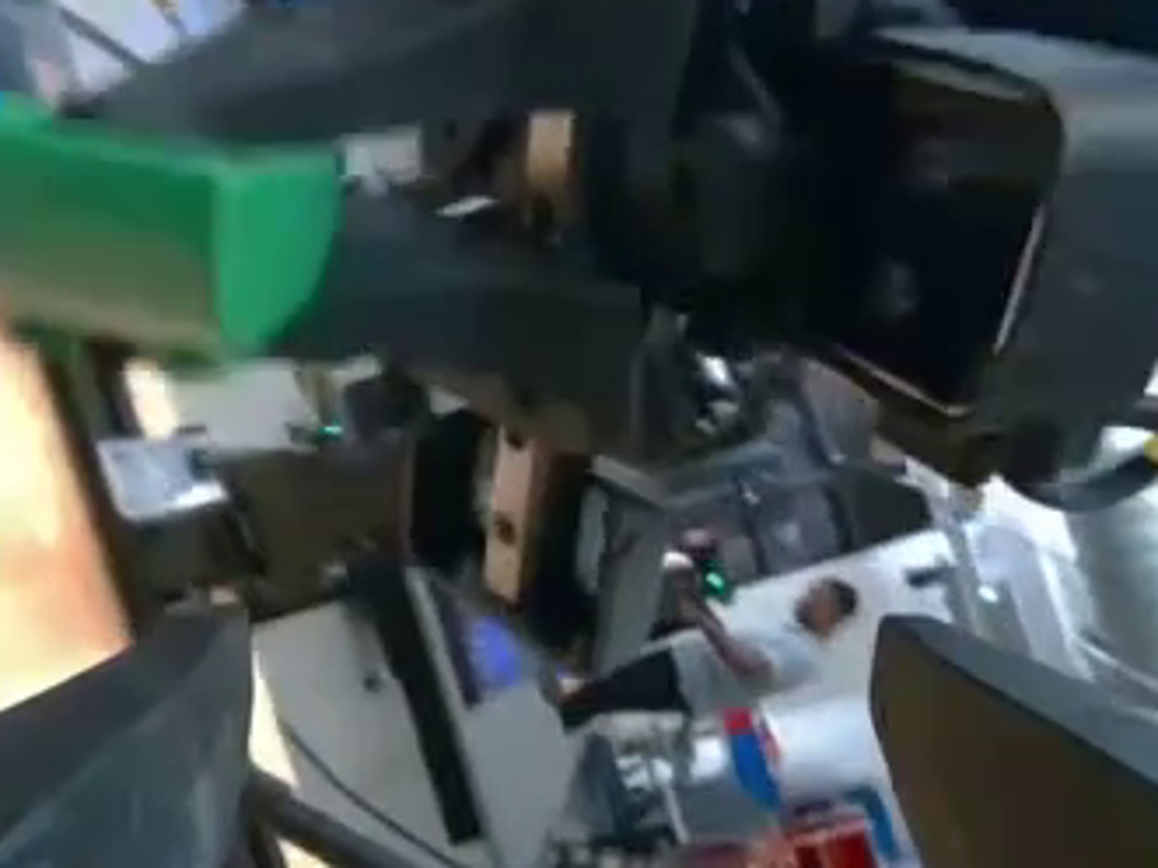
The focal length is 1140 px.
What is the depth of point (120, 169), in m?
0.094
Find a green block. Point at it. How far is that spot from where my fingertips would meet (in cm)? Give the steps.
Where the fingertips would meet: at (558, 680), depth ~ 11.0 cm
Green block: at (138, 239), depth ~ 9.6 cm
Forward = object depth - fingertip depth = 9.6 - 11.0 = -1.4 cm
Right of the fingertips ~ -3.7 cm
Down from the fingertips ~ -4.0 cm
Straight-line distance = sqrt(forward**2 + right**2 + down**2) = sqrt((-1.4)**2 + (-3.7)**2 + (-4.0)**2) = 5.6 cm
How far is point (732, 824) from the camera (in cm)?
511.4
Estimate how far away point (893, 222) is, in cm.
16.0
